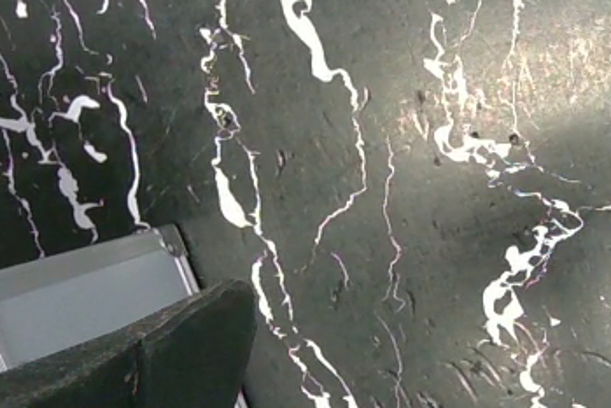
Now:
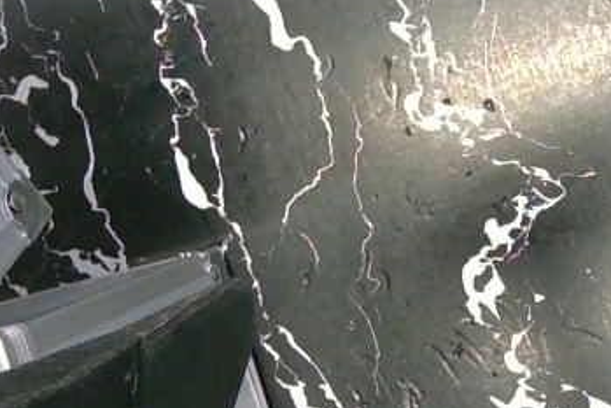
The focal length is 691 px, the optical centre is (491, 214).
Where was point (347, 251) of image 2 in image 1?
[375, 271]
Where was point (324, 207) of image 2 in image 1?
[355, 229]
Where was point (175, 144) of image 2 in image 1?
[217, 165]
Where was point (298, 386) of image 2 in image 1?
[323, 396]
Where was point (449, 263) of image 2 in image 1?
[471, 286]
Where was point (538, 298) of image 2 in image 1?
[554, 322]
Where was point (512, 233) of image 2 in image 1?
[531, 260]
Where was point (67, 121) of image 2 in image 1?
[115, 139]
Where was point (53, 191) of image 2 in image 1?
[98, 205]
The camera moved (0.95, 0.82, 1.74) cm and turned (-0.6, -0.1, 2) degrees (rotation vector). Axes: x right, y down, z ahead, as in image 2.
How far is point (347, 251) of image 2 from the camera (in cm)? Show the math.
Match in image 1: (375, 271)
Lens distortion: small
With the camera's turn undone = (375, 271) rotated by (0.6, 0.1, -2) degrees = (378, 268)
Disparity in x = 378 - 347 = 31 px
Pixels from centre = 378 - 491 = -113 px
Depth = (focal length * move right - pixels from centre * move ahead) / disparity = (691 * 0.95 - (-113) * 1.74) / 31 = (656.45 - (-196.62)) / 31 = 853.07 / 31 = 27.5 cm
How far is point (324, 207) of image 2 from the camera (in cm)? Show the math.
Match in image 1: (355, 229)
Lens distortion: small
With the camera's turn undone = (355, 229) rotated by (0.6, 0.1, -2) degrees = (357, 226)
Disparity in x = 357 - 324 = 33 px
Pixels from centre = 357 - 491 = -134 px
Depth = (focal length * move right - pixels from centre * move ahead) / disparity = (691 * 0.95 - (-134) * 1.74) / 33 = (656.45 - (-233.16)) / 33 = 889.61 / 33 = 27.0 cm
